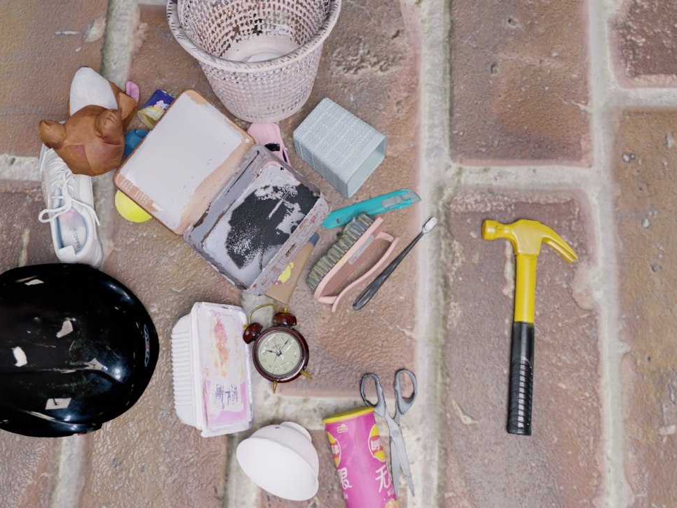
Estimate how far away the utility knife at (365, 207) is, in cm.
95.9
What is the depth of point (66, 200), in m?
0.916
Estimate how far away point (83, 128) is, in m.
0.867
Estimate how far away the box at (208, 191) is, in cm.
90.6
